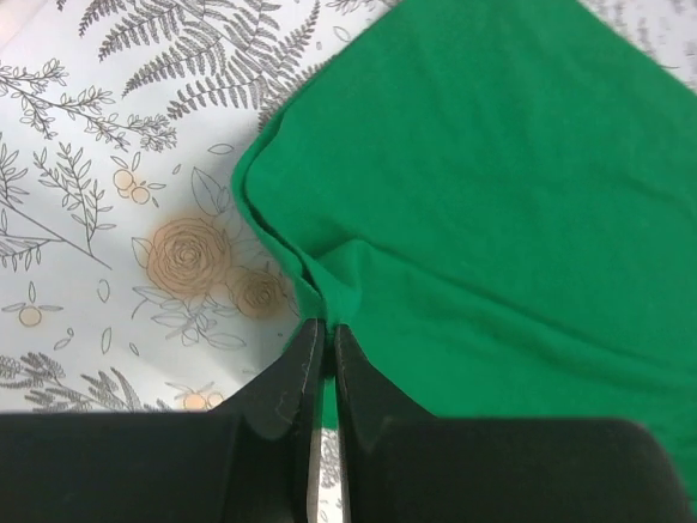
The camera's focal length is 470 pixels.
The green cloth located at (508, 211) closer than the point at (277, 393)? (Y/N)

N

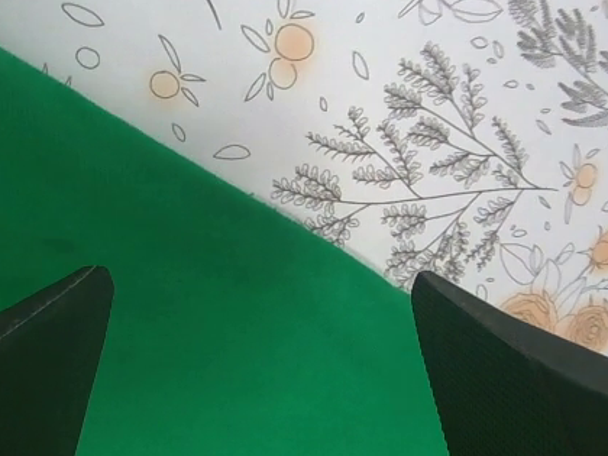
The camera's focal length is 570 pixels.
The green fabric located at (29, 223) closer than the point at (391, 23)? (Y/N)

Y

